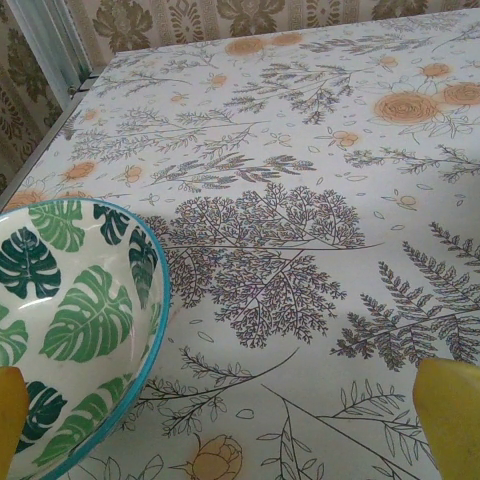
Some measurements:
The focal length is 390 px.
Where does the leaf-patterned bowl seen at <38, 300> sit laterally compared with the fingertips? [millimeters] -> left: 86
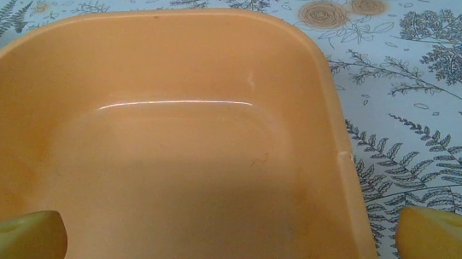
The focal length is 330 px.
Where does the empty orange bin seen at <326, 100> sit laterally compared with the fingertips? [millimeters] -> right: 39
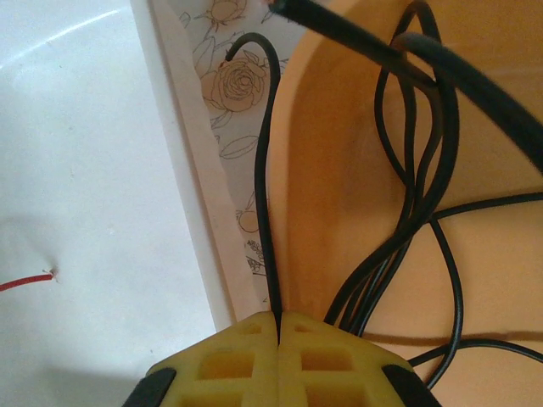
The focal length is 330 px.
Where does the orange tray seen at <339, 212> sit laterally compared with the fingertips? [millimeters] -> right: 28
